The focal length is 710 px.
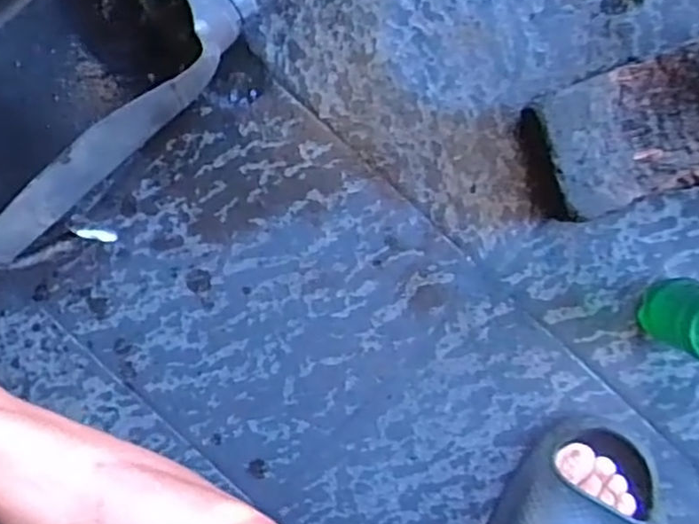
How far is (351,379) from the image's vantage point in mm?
631

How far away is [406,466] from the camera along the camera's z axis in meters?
0.64

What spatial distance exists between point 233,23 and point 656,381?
18.10 inches

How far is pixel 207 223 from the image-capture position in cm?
62.1

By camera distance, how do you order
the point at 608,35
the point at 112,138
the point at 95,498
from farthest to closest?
the point at 608,35, the point at 112,138, the point at 95,498

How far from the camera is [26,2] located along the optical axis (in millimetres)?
584

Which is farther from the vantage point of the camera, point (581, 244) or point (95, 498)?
point (581, 244)

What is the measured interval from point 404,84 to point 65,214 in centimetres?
30.2

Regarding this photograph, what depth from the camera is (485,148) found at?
0.61 metres

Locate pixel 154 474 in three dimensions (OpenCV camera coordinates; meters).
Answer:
(-0.101, 0.111, 0.362)

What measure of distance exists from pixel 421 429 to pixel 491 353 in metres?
0.09

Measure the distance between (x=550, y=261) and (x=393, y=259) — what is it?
5.15 inches

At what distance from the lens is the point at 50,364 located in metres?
0.64

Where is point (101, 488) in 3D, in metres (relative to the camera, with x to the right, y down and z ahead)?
(-0.123, 0.113, 0.342)

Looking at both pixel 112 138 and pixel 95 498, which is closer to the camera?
pixel 95 498

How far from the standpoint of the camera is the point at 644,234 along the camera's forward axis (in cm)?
60.8

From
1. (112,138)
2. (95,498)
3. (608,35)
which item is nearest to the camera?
(95,498)

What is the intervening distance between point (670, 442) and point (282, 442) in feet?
1.10

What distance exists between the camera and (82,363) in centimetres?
63.5

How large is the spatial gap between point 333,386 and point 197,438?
13.3cm

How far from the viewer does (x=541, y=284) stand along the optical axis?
620 millimetres

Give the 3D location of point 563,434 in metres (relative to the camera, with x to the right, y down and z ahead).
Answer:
(0.183, 0.148, 0.629)

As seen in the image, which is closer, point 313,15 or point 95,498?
point 95,498
